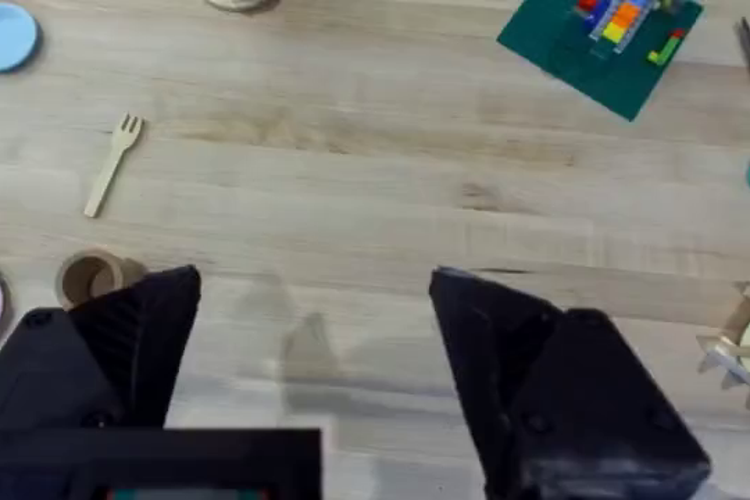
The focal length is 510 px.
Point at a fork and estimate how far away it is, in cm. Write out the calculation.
Position in the image: (127, 132)
Edge pixels: (84, 213), (134, 117)
Size in the image = √((134 - 84)² + (213 - 117)²) = 108 px
Real size ≈ 10.9 cm
Depth = focal length · real size / size in the image = 510 · 10.9 / 108 = 51.5 cm
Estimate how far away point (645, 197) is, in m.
0.49
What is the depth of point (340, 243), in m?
0.49
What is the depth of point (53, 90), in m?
0.53
